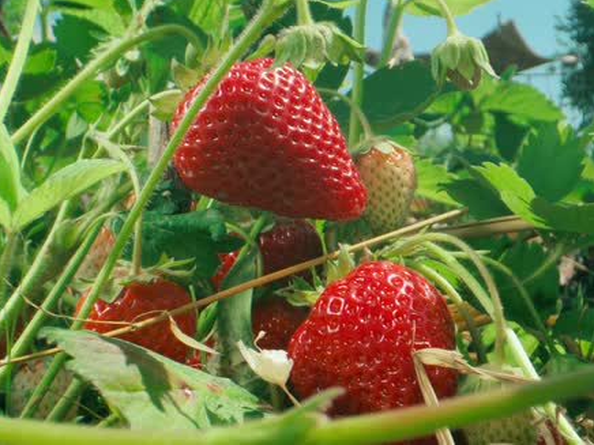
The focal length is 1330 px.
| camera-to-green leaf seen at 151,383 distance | 9.6 in |
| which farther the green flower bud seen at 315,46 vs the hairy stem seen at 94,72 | the hairy stem |
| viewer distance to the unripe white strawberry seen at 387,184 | 12.8 in |
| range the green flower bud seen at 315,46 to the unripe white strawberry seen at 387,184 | 2.2 in |
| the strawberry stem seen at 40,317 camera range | 11.6 in |
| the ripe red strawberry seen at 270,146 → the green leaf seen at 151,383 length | 2.9 in |
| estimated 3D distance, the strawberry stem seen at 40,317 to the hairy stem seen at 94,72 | 3.2 in |
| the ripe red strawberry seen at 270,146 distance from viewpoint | 11.8 in |
